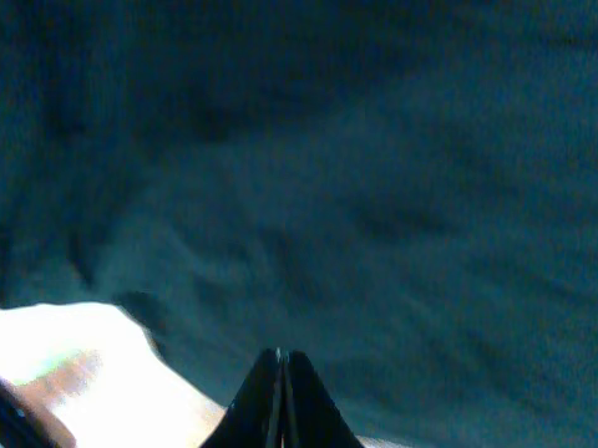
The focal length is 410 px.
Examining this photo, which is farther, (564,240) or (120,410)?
(120,410)

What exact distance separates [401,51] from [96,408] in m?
0.341

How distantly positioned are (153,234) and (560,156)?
170 mm

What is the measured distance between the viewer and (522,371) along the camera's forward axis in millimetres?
147

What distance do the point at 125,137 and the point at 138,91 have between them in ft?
0.077

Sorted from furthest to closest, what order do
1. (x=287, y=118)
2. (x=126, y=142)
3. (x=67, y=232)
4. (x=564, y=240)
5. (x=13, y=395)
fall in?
1. (x=13, y=395)
2. (x=67, y=232)
3. (x=126, y=142)
4. (x=287, y=118)
5. (x=564, y=240)

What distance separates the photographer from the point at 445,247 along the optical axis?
0.148 meters

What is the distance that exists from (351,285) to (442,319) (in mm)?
36

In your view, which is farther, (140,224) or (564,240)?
(140,224)

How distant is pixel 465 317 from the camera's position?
0.152 meters

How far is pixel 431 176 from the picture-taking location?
0.145m

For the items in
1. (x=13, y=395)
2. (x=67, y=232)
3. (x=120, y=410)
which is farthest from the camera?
(x=13, y=395)

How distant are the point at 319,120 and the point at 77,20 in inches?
5.39

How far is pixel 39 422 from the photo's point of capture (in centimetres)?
37.1

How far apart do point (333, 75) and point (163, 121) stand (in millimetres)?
79

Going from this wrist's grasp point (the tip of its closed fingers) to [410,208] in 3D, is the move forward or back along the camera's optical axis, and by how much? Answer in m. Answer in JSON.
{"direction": "forward", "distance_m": 0.056}

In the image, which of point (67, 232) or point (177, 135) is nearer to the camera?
point (177, 135)

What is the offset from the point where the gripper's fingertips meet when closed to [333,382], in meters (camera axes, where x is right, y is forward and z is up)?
(0.019, 0.084, -0.035)

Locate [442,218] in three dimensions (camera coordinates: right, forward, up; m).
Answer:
(0.051, 0.146, 0.002)

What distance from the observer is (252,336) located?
190 millimetres

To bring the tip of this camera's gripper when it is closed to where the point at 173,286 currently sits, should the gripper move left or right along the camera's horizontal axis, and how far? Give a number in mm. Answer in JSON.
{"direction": "left", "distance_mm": 59}

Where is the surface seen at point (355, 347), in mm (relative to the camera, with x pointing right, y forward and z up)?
(24, 171, -52)

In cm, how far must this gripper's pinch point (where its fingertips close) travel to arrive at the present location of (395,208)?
8.2

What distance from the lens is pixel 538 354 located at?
144mm

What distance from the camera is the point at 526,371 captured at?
0.482 feet

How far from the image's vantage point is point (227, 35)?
165 millimetres

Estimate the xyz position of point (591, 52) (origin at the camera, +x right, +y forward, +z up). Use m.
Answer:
(0.090, 0.128, 0.053)
